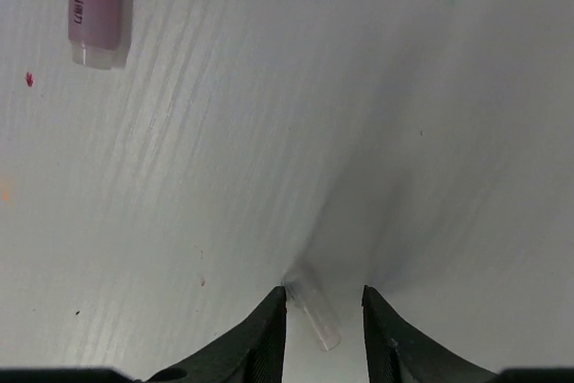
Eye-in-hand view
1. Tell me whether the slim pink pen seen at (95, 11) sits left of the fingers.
Yep.
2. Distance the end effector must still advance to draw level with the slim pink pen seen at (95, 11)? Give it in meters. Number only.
0.033
